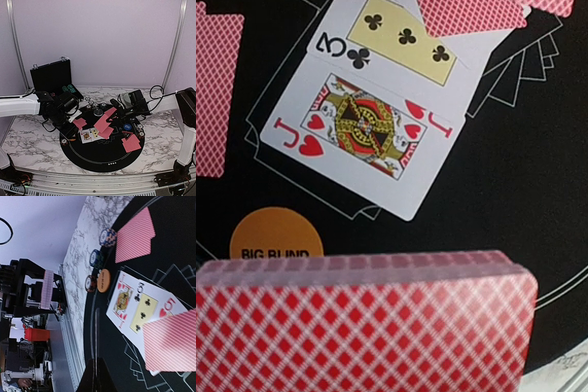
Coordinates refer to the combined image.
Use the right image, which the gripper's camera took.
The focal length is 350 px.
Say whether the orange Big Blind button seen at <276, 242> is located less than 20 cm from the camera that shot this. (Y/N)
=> Y.
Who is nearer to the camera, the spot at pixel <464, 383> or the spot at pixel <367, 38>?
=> The spot at pixel <464, 383>.
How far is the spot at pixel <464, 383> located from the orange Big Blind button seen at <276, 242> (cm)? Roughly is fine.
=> 13 cm.
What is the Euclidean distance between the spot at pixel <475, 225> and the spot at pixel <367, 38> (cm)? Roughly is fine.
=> 11 cm.
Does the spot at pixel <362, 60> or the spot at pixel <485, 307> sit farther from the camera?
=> The spot at pixel <362, 60>.
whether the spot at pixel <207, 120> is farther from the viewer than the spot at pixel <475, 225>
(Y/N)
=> N.
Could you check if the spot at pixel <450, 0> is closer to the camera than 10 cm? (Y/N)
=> N.
